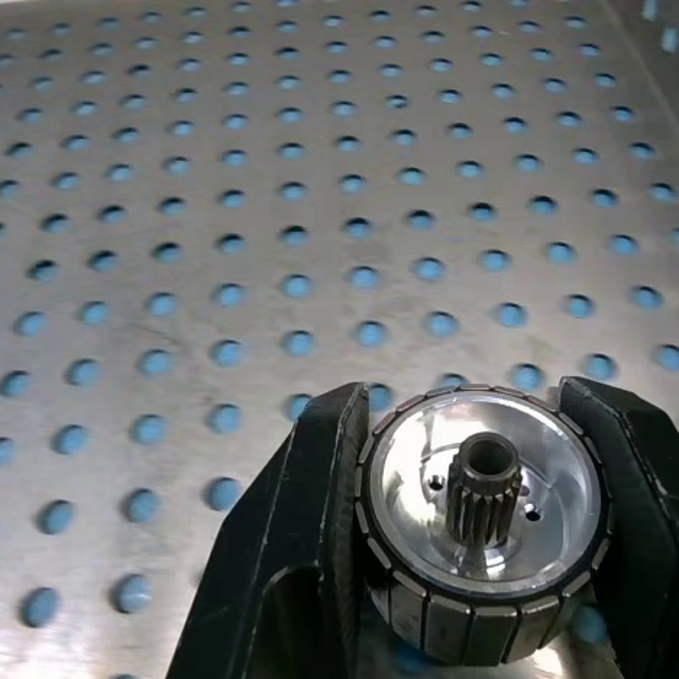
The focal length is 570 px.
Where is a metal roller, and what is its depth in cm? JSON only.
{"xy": [484, 516], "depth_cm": 7.4}
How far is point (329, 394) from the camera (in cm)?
9.0
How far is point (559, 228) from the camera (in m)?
0.142
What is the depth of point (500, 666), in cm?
9.2
